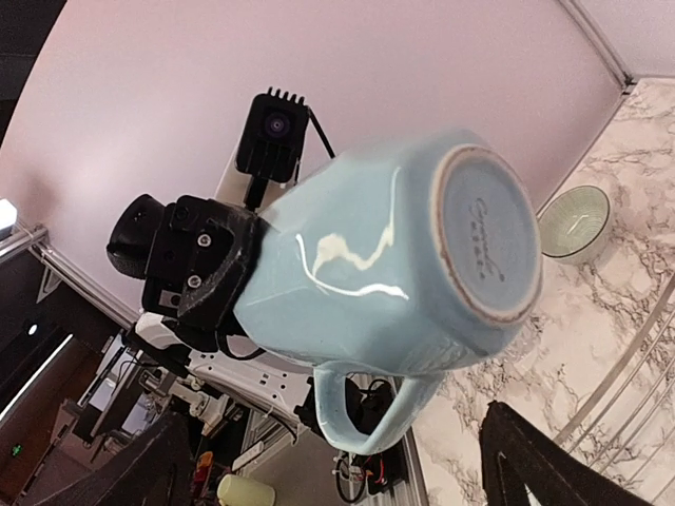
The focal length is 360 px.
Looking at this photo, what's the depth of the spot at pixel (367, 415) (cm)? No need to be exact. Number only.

50

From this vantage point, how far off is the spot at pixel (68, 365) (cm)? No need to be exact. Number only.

359

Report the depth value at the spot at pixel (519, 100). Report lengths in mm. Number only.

541

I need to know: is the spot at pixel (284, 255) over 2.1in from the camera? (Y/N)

Y.

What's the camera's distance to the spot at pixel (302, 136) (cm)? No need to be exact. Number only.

21

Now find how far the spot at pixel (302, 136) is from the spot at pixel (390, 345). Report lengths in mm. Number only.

160

